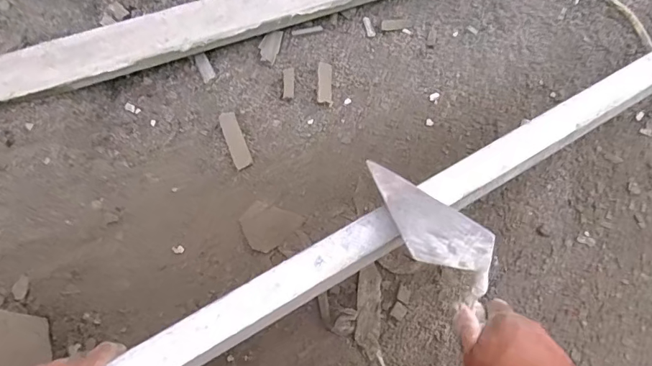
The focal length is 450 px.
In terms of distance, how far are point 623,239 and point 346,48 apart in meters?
0.603

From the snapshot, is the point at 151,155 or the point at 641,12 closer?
the point at 151,155

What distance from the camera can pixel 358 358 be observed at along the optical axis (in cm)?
69.4

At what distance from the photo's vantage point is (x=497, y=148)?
1.924 feet

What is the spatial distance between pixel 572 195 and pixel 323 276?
0.540 meters

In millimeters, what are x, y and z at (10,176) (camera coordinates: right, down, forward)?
(-522, -11, 749)

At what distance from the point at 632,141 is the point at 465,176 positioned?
19.40 inches

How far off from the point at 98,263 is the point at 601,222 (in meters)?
0.852

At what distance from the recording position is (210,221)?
0.755 meters

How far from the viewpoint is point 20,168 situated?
29.68 inches

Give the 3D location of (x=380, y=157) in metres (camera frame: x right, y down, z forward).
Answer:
(0.099, -0.047, 0.812)

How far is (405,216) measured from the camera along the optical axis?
48.6cm

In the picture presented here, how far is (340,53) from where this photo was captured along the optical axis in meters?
0.884

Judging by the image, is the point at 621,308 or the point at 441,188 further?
the point at 621,308

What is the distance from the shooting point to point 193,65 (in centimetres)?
86.1

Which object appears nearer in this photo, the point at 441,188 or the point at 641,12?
the point at 441,188

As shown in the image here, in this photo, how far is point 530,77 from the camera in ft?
2.942

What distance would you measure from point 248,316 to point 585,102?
0.524 metres

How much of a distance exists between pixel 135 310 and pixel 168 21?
49.5 centimetres

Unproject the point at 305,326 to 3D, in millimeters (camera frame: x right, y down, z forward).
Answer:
(-33, 225, 705)

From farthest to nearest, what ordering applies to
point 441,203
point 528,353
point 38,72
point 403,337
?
point 38,72, point 403,337, point 441,203, point 528,353

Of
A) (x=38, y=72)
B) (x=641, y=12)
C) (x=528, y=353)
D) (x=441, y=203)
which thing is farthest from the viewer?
(x=641, y=12)

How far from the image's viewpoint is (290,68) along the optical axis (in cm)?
86.2
